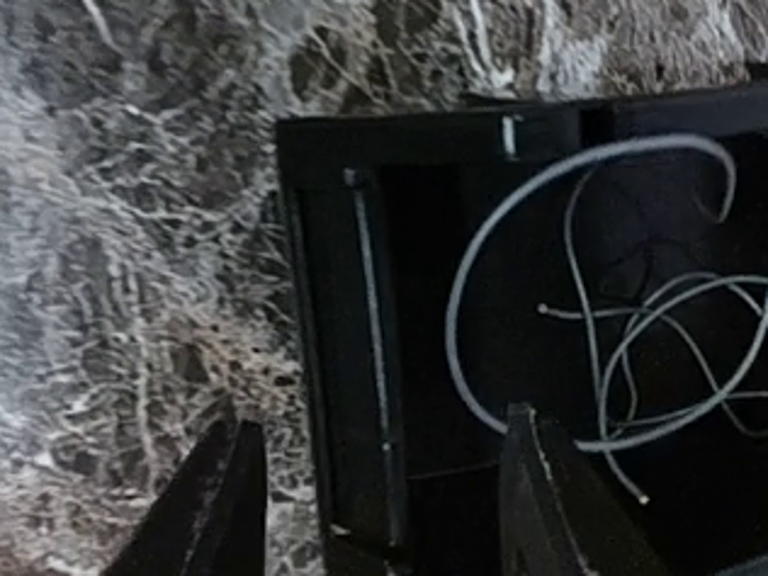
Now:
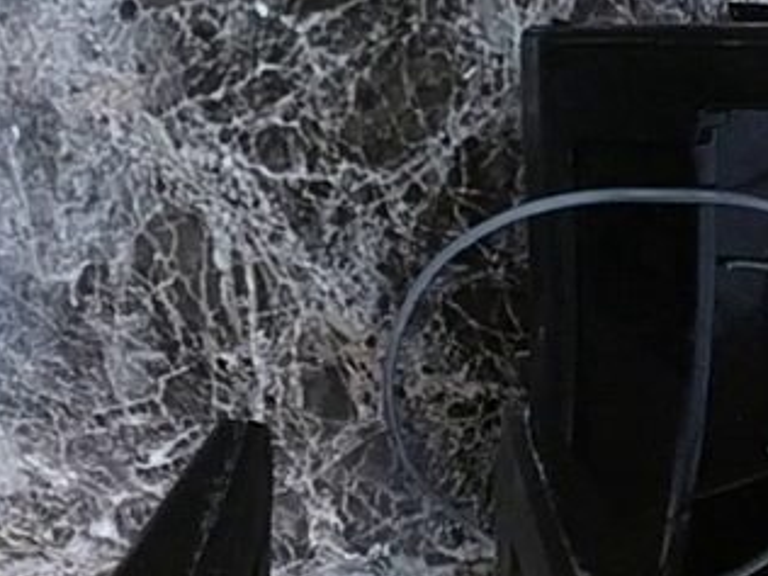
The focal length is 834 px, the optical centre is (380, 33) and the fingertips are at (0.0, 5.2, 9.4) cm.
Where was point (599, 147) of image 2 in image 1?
[312, 194]
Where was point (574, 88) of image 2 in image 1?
[294, 157]
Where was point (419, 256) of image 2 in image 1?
[242, 269]
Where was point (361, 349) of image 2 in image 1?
[208, 333]
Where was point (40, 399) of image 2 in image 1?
[1, 363]
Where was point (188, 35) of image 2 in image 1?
[87, 126]
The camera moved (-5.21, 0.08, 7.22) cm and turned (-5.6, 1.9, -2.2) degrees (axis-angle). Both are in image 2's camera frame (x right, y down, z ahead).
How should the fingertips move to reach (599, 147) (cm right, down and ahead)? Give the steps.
Same point in image 1: (312, 194)
Lens distortion: small
With the camera's turn undone = (312, 194) rotated by (5.6, -1.9, 2.2) degrees = (281, 108)
Parallax in x = 281 - 599 = -318 px
Pixels from centre = 281 - 380 = -99 px
Depth = (focal length × move right - pixels from centre × move ahead) / parallax = (834 × (-5.21) - (-99) × 7.22) / (-318) = (-4345.14 - (-714.78)) / (-318) = -3630.36 / (-318) = 11.4 cm
Right of the camera = (x - centre x) × depth / focal length = (599 - 380) × 11.4 / 834 = 3.0 cm
Down from the camera = (y - centre y) × depth / focal length = (147 - 33) × 11.4 / 834 = 1.6 cm
Offset = (right, down, depth) - fingertips = (3.0, 1.6, 11.4) - (0.0, 5.2, 9.4) = (3.0, -3.6, 2.0) cm
Would closing now pinch that exact spot? no
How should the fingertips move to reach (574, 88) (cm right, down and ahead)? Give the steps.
Same point in image 1: (294, 157)
Lens distortion: small
With the camera's turn undone = (294, 157) rotated by (5.6, -1.9, 2.2) degrees = (264, 71)
Parallax in x = 264 - 574 = -310 px
Pixels from centre = 264 - 380 = -116 px
Depth = (focal length × move right - pixels from centre × move ahead) / parallax = (834 × (-5.21) - (-116) × 7.22) / (-310) = (-4345.14 - (-837.52)) / (-310) = -3507.62 / (-310) = 11.3 cm
Right of the camera = (x - centre x) × depth / focal length = (574 - 380) × 11.3 / 834 = 2.6 cm
Down from the camera = (y - centre y) × depth / focal length = (88 - 33) × 11.3 / 834 = 0.7 cm
Offset = (right, down, depth) - fingertips = (2.6, 0.7, 11.3) - (0.0, 5.2, 9.4) = (2.6, -4.5, 1.9) cm
Would closing now pinch that exact spot? no
